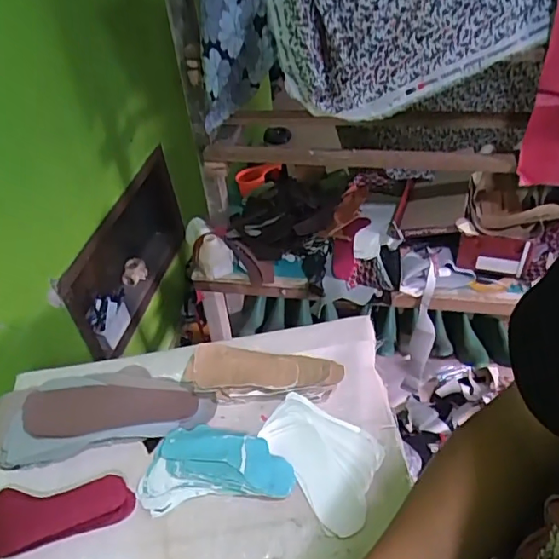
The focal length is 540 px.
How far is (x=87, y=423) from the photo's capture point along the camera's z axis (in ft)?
2.607

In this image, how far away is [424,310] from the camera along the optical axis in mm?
1139

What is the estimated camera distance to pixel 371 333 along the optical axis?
899 millimetres

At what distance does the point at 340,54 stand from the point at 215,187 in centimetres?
45.7

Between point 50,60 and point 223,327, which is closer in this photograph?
point 50,60

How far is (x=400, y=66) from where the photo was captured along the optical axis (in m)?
0.910

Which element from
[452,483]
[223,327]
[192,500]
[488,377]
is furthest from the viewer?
[488,377]

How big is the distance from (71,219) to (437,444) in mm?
1127

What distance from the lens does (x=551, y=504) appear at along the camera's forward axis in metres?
0.332

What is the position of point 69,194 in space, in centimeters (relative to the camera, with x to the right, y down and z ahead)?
(-51.6, -20.8, 131.6)

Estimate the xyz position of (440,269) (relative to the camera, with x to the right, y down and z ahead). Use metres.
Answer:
(0.336, -0.020, 1.118)

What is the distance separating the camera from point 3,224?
1151 mm

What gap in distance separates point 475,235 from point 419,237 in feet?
0.360

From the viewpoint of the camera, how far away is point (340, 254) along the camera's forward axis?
1.123m

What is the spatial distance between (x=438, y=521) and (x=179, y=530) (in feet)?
1.290

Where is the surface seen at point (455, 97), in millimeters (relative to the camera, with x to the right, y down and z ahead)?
(381, -394, 1160)

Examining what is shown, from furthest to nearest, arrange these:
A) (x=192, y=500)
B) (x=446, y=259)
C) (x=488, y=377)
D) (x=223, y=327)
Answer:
(x=488, y=377) → (x=223, y=327) → (x=446, y=259) → (x=192, y=500)

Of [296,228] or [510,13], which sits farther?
[296,228]

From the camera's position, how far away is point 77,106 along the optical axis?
49.88 inches

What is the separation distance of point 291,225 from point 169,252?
2.383ft

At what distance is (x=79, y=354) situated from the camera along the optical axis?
1.315 m

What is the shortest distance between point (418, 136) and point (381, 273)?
40.3 centimetres
